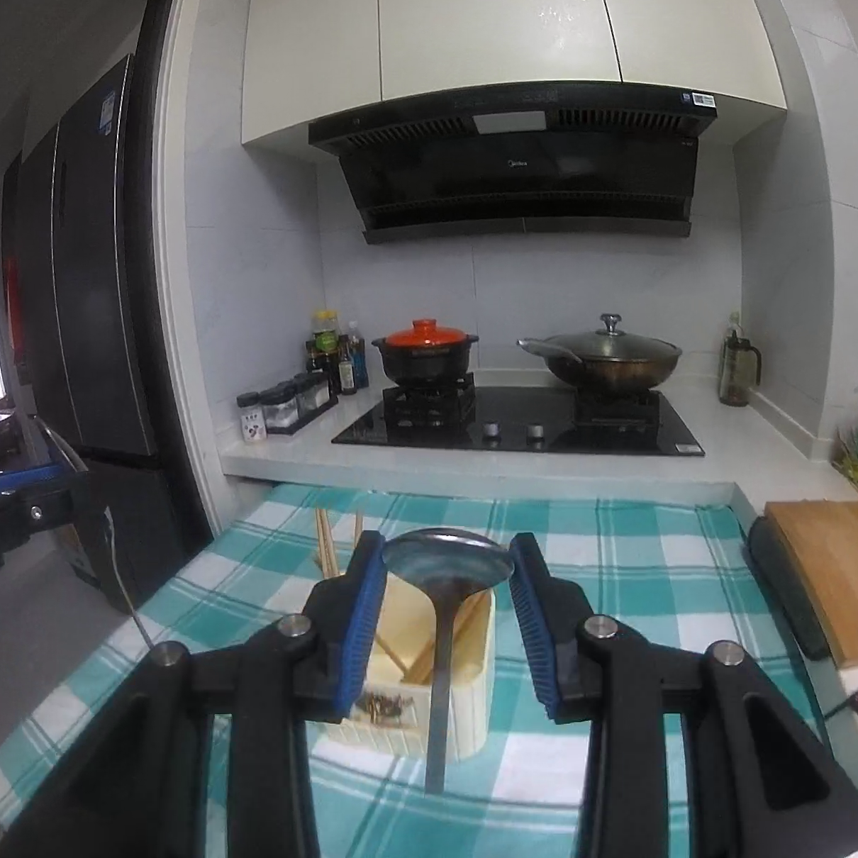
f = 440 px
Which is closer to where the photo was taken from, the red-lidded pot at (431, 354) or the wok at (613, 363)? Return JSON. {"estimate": "wok"}
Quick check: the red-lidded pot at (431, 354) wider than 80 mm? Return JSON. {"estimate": true}
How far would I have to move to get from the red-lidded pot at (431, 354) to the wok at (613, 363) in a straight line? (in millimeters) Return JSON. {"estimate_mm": 374}
